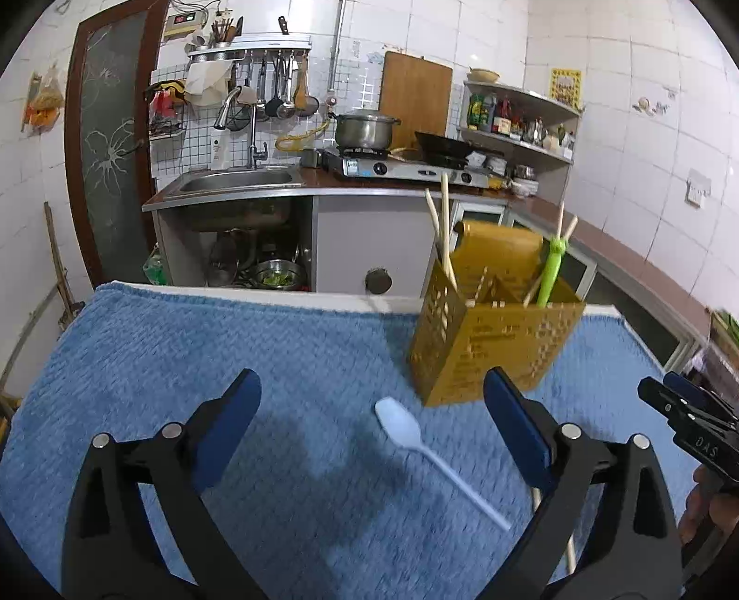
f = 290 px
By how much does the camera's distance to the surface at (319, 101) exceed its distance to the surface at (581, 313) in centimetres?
93.3
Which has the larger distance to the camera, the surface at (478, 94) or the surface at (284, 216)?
surface at (478, 94)
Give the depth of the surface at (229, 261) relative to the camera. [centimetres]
132.1
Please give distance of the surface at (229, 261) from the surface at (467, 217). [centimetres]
116.3
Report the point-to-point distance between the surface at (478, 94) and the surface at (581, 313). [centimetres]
174.0
